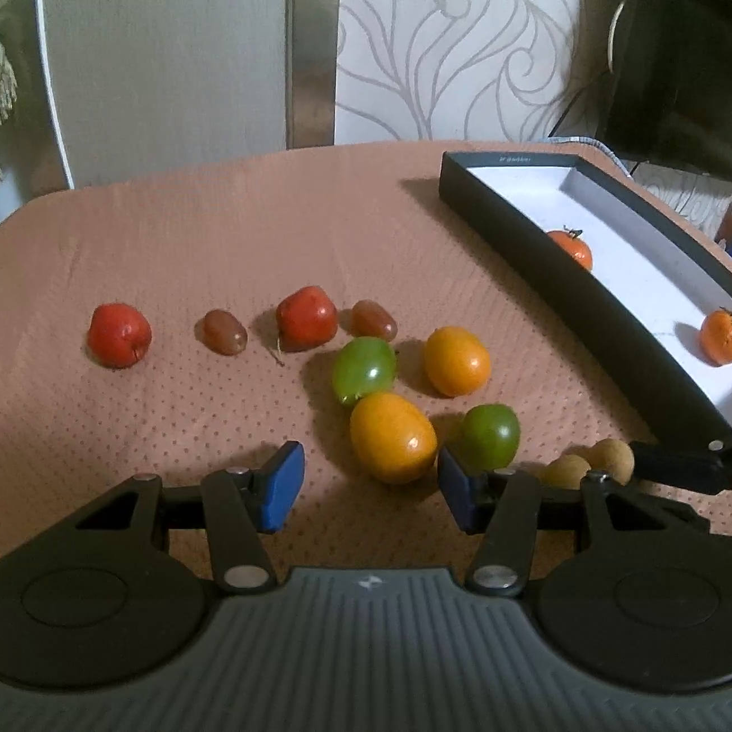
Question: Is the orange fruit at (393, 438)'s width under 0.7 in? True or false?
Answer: false

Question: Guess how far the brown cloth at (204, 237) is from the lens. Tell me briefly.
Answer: I'd say 11.2 in.

